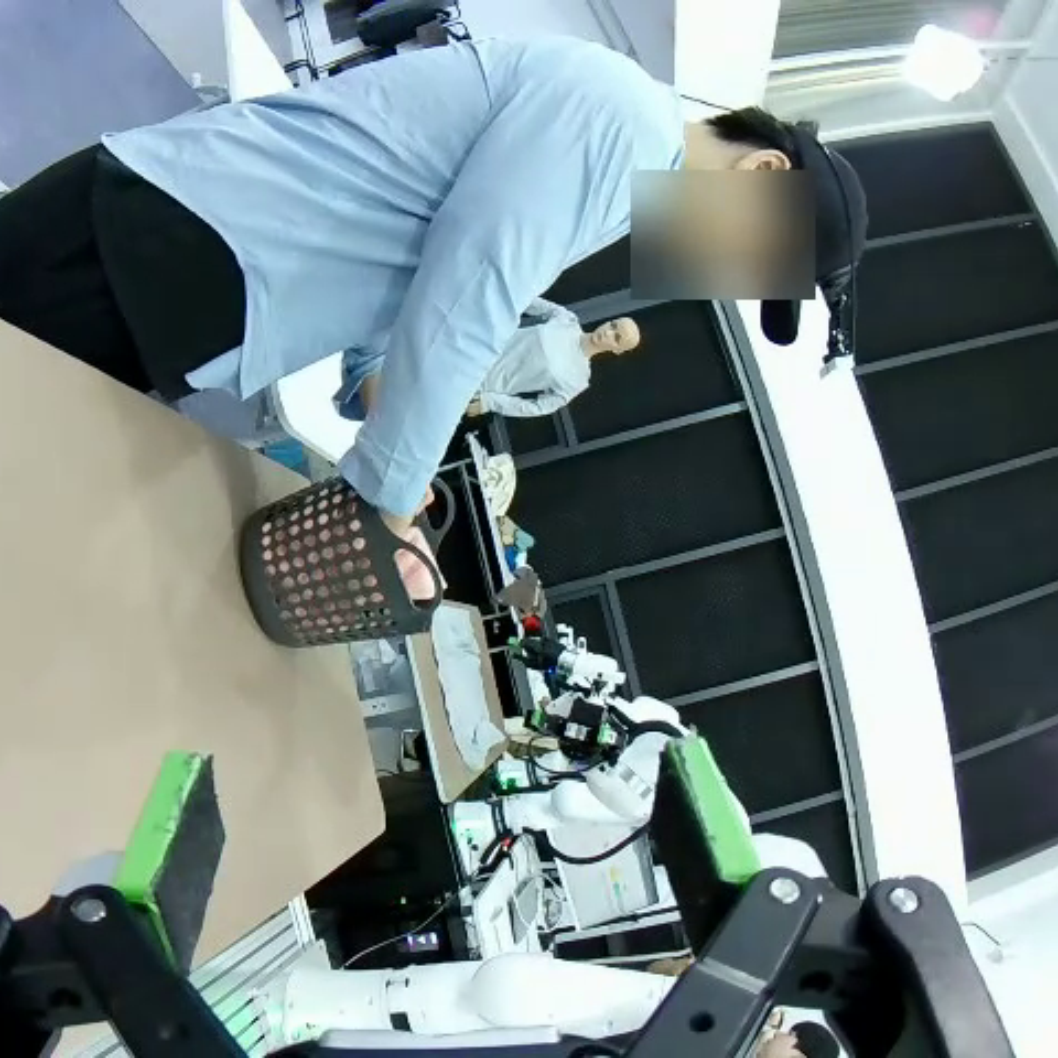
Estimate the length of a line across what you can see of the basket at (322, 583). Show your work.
Physical size ≈ 19.5 cm
Edges: (328, 482), (350, 639)
Size in pixels = √((350 - 328)² + (639 - 482)²) = 159 px
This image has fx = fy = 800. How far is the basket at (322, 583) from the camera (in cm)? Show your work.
Distance = focal length · physical size / size in pixels = 800 · 19.5 / 159 = 98.1 cm
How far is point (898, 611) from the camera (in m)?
4.18
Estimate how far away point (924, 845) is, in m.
3.96
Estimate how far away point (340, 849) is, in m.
1.03
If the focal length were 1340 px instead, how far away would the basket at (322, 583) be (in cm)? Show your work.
Distance = focal length · physical size / size in pixels = 1340 · 19.5 / 159 = 164.3 cm
